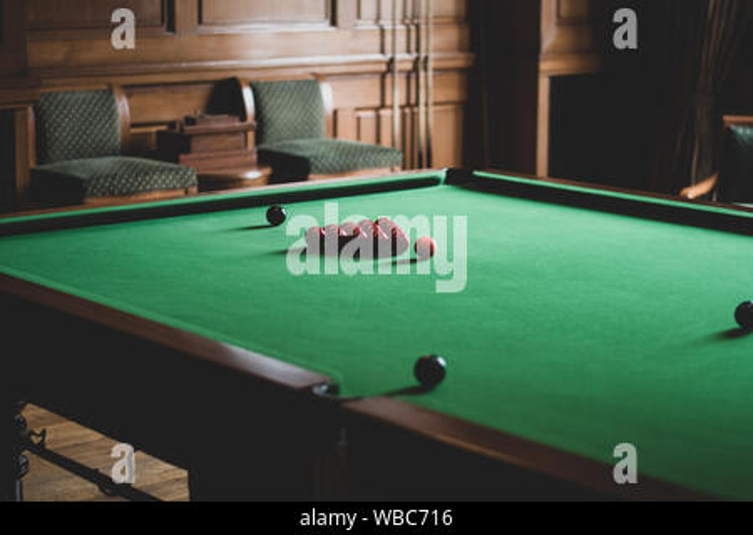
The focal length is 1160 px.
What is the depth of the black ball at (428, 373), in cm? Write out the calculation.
Edge pixels: (429, 354), (429, 389)
Actual size ≈ 5.3 cm
Size in pixels = 389 - 354 = 35 px
Depth = focal length · actual size / size in pixels = 1160 · 5.3 / 35 = 175.7 cm
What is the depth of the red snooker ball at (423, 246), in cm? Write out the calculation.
Edge pixels: (425, 236), (425, 259)
Actual size ≈ 5.5 cm
Size in pixels = 259 - 236 = 23 px
Depth = focal length · actual size / size in pixels = 1160 · 5.5 / 23 = 277.4 cm
